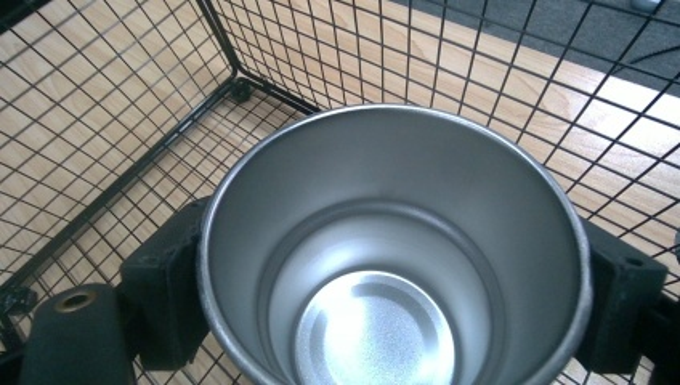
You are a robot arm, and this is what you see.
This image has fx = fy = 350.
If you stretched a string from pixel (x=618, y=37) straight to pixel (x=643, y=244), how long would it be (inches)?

43.3 inches.

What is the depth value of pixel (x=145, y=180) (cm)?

22.3 centimetres.

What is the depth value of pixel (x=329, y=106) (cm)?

22.8 centimetres.

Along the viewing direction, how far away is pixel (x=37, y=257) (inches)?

7.9 inches.

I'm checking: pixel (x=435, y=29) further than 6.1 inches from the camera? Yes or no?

Yes.

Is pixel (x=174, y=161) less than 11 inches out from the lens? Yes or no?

Yes.

